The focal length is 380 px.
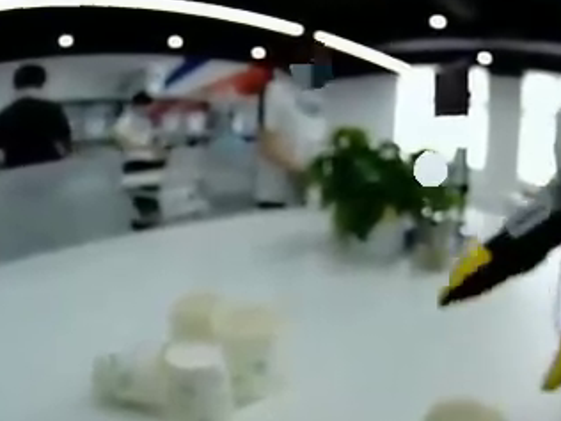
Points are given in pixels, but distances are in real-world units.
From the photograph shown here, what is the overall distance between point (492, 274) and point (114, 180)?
45.06 inches

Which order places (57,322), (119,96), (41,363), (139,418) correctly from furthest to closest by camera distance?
(119,96) → (57,322) → (41,363) → (139,418)

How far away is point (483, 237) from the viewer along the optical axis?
119.9cm

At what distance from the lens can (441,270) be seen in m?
0.822

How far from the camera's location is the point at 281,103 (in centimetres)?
164.0

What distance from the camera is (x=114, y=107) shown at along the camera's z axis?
4688 mm

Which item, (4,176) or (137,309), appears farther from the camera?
(4,176)

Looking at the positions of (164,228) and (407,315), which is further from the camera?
(164,228)

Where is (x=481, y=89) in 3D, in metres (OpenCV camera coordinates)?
(2.898, -1.911, 4.811)

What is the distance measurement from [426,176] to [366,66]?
6.120 m

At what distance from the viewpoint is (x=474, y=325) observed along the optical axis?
547mm

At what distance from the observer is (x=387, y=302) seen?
0.631 m

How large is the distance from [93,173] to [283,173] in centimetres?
81.9

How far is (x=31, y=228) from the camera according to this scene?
932mm

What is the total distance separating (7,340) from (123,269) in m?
0.345

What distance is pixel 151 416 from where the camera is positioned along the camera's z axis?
32.5 centimetres

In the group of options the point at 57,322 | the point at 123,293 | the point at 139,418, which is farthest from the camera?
the point at 123,293

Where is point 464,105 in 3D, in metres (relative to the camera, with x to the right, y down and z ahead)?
(1.027, -0.641, 1.927)

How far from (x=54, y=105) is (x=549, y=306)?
2628mm

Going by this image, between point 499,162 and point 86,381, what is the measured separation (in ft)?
18.178

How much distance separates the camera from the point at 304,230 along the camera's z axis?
116.5cm

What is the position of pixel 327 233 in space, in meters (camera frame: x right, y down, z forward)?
(0.140, 0.067, 1.128)

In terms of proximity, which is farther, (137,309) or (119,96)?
(119,96)
